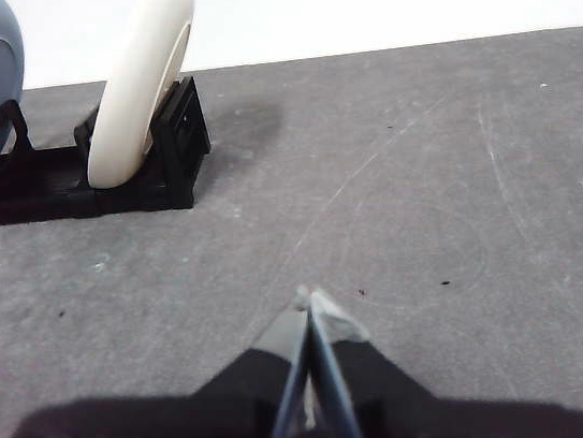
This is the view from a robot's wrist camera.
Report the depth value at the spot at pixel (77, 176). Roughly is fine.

~480 millimeters

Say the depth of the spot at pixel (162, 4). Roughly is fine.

~334 millimeters

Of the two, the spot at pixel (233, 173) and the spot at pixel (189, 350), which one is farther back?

the spot at pixel (233, 173)

